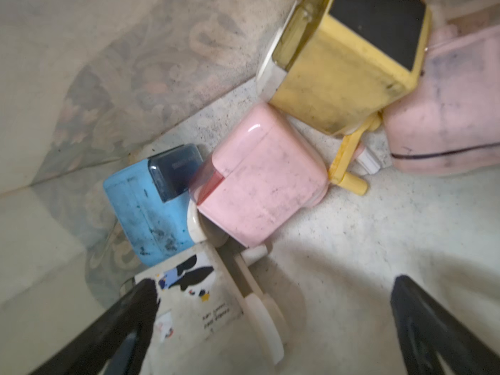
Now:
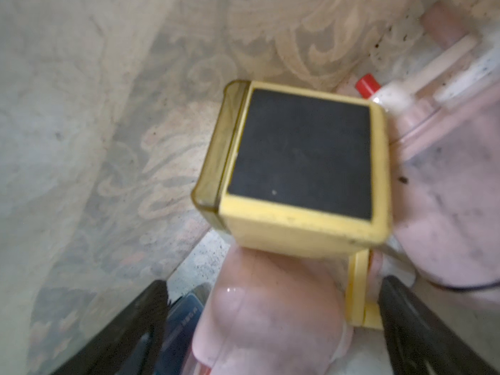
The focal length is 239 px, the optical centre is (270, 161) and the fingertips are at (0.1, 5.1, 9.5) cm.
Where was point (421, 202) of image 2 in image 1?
[426, 91]
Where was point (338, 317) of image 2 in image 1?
[324, 174]
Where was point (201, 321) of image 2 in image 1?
[224, 143]
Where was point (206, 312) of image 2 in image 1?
[232, 138]
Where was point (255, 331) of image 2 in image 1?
[269, 158]
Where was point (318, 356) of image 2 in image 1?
[306, 190]
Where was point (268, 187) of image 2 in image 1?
[356, 22]
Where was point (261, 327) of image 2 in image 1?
[274, 157]
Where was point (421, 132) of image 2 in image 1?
[446, 44]
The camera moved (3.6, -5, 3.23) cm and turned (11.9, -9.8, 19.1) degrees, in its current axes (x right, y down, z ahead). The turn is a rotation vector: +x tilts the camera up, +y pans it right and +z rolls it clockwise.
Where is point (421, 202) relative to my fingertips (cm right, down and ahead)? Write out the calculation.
In image 1: (426, 91)
Lens distortion: small
Without the rotation = (426, 91) rotated by (-11.9, 9.8, -19.1) degrees = (451, 80)
Shift in y = 80 - 202 = -122 px
Pixels from centre = 80 - 161 = -81 px
Depth = (focal length * move down - pixels from centre * move ahead) / shift = (239 * (-5) - (-81) * 3.23) / (-122) = (-1195 - (-261.63)) / (-122) = -933.37 / (-122) = 7.7 cm
Right of the camera = (x - centre x) * depth / focal length = (421 - 270) * 7.7 / 239 = 4.9 cm
Down from the camera = (y - centre y) * depth / focal length = (202 - 161) * 7.7 / 239 = 1.3 cm
Offset = (right, down, depth) - fingertips = (4.9, 1.3, 7.7) - (0.1, 5.1, 9.5) = (4.8, -3.8, -1.8) cm
Would the fingertips close on that exact spot? no
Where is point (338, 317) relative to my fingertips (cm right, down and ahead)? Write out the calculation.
In image 1: (324, 174)
Lens distortion: small
Without the rotation = (324, 174) rotated by (-11.9, 9.8, -19.1) degrees = (381, 199)
Shift in y = 199 - 317 = -118 px
Pixels from centre = 199 - 161 = 38 px
Depth = (focal length * move down - pixels from centre * move ahead) / shift = (239 * (-5) - 38 * 3.23) / (-118) = (-1195 - 122.74) / (-118) = -1317.74 / (-118) = 11.2 cm
Right of the camera ~ 3.2 cm
Down from the camera ~ 6.9 cm
Offset = (right, down, depth) - fingertips = (3.2, 6.9, 11.2) - (0.1, 5.1, 9.5) = (3.1, 1.8, 1.7) cm
Would the fingertips close on that exact spot? no
